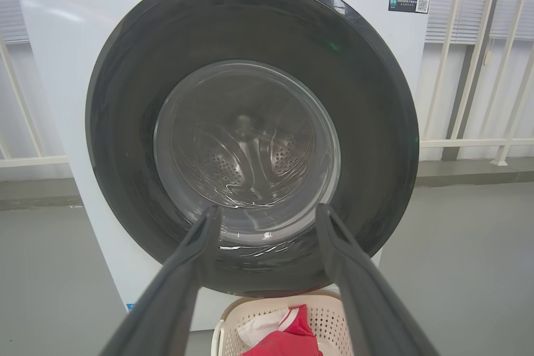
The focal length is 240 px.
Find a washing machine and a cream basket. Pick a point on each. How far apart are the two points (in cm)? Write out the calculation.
Washing machine: at (199, 63), depth ≈ 34.3 cm
Cream basket: at (326, 313), depth ≈ 54.6 cm
Difference in the image plane ≈ 53.5 cm
Depth difference = 54.6 - 34.3 = 20.3 cm
Distance = √(difference in the image plane² + depth difference²) = √(53.5² + 20.3²) = 57.2 cm
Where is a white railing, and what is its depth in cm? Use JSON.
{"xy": [506, 141], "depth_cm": 136.4}
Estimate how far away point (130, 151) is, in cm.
38.3
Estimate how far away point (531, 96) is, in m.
1.26
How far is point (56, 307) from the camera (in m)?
0.68
